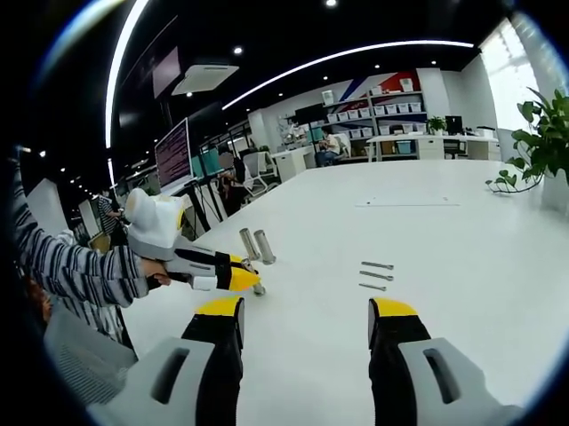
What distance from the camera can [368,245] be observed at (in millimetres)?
318

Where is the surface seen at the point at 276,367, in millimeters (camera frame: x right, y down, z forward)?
(-20, 161, 153)

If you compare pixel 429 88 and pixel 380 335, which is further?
pixel 429 88

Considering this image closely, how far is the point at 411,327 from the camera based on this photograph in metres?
0.065

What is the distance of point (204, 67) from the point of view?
180.8cm

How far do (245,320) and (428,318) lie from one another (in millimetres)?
234

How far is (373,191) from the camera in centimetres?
55.9

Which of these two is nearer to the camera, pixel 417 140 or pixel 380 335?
pixel 380 335

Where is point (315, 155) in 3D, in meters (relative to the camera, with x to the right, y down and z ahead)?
(0.415, -1.322, 3.887)

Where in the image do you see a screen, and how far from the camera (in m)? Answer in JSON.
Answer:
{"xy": [173, 149], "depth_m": 0.630}

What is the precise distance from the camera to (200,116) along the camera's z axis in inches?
61.35

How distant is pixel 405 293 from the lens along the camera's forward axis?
0.199m

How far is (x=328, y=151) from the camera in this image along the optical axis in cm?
392.5

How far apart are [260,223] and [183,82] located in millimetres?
3007

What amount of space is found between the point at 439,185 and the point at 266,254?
22.17 inches

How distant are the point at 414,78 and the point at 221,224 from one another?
574.1 centimetres

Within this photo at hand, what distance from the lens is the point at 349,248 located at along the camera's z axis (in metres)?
0.329

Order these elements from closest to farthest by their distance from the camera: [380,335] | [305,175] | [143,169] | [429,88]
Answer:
[380,335]
[305,175]
[429,88]
[143,169]
